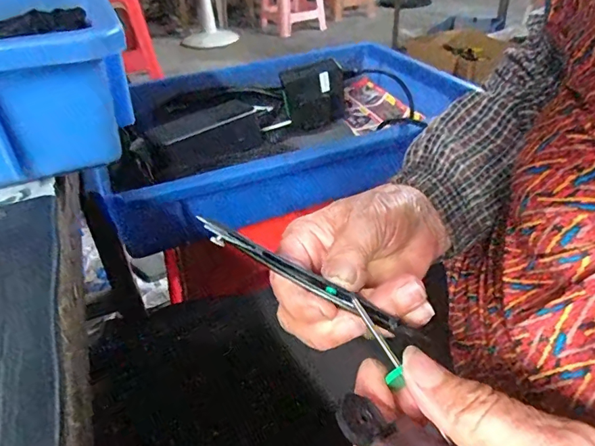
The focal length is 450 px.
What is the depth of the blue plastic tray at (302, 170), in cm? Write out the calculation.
Edges: (86, 188), (458, 78)
Real size ≈ 45.3 cm
Size in pixels = √((458 - 86)² + (188 - 78)²) = 388 px
Distance = focal length · real size / size in pixels = 450 · 45.3 / 388 = 52.5 cm
